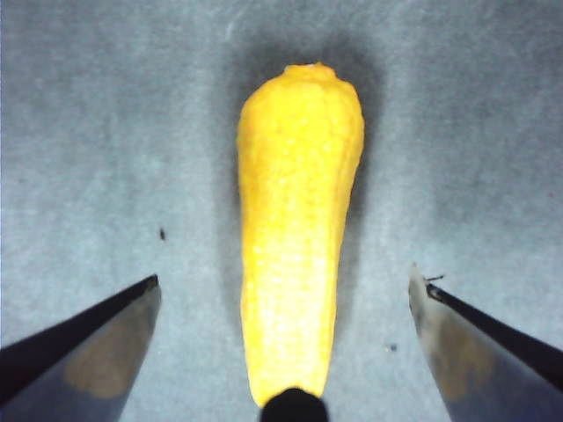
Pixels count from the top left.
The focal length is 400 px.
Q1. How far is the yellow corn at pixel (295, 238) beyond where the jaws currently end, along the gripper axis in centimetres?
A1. Roughly 2.4 cm.

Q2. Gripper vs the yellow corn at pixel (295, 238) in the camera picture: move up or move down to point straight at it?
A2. Up.

